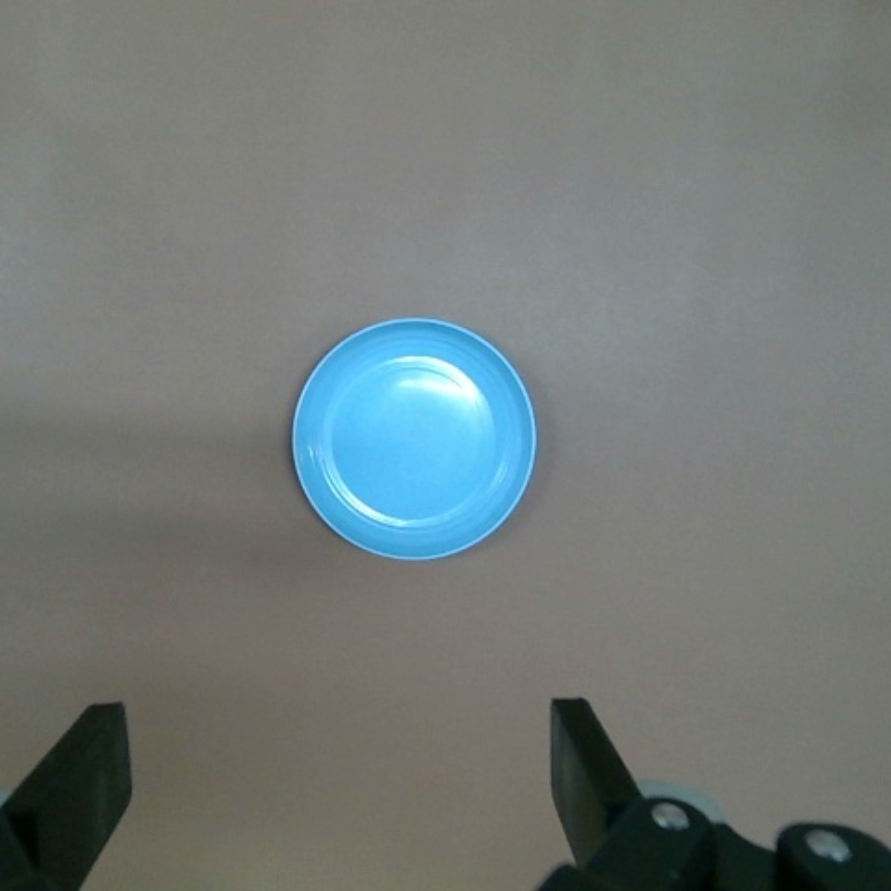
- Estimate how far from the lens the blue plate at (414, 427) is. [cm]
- I'd estimate 60.1 cm.
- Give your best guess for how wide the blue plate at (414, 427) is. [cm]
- That'd be about 19.6 cm.
